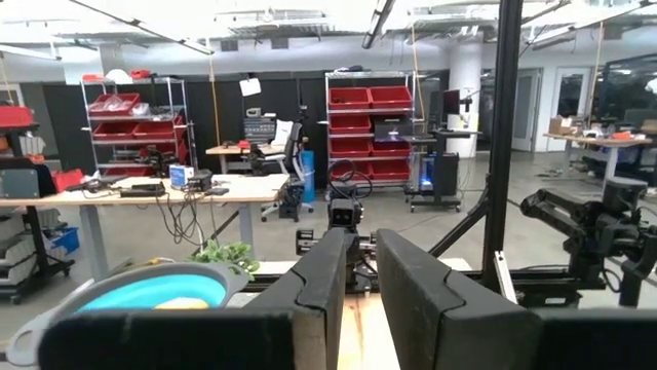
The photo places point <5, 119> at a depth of 7.6 ft.
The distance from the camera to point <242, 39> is 16.7 ft.
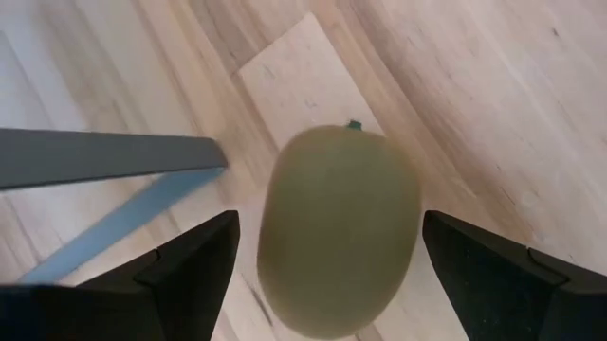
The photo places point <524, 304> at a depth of 0.2 ft.
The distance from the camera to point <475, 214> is 0.4 ft.
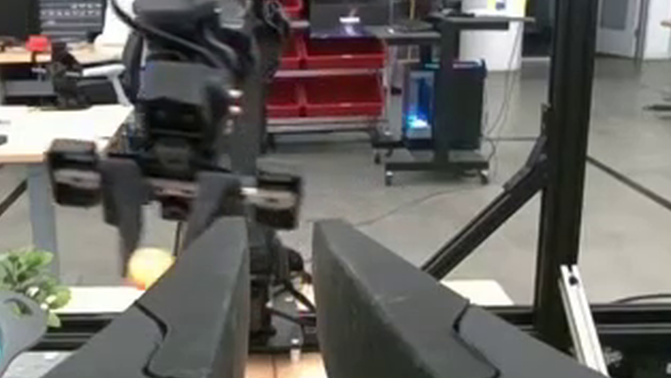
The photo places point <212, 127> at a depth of 1.5 ft.
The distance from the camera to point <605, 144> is 16.5 ft.
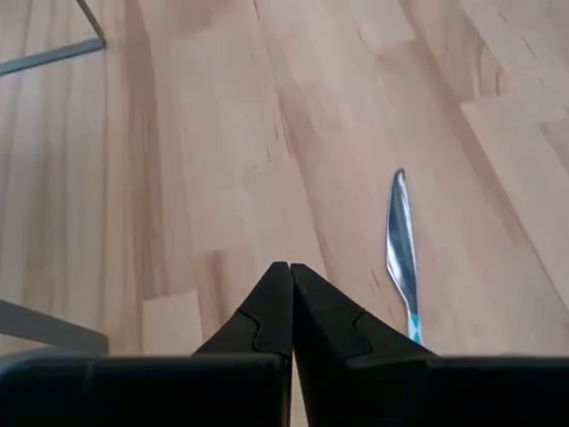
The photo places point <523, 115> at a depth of 1.0 ft.
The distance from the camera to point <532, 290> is 0.8 ft.
